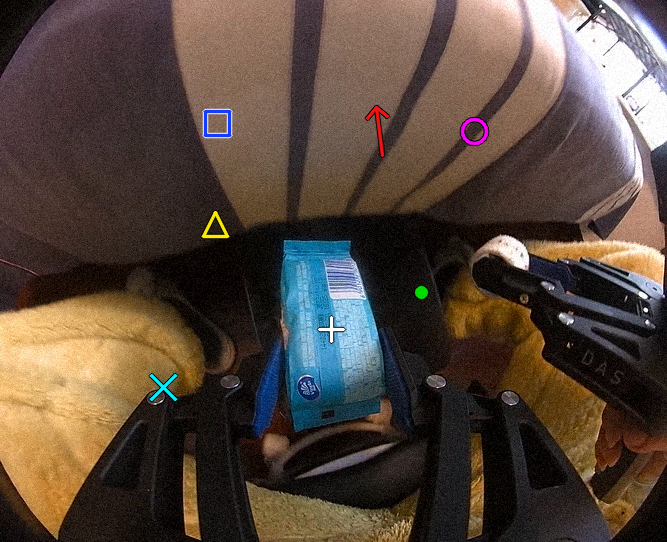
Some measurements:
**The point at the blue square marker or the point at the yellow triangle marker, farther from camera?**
The point at the yellow triangle marker.

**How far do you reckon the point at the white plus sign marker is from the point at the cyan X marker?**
21.8 centimeters.

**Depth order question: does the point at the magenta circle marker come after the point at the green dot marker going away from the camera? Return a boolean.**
False

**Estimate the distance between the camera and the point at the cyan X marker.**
19.6 centimeters.

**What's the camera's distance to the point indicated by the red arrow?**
10.5 centimeters.

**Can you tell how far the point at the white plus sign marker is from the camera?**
10.1 centimeters.

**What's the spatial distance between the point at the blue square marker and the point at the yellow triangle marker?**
11.4 centimeters.

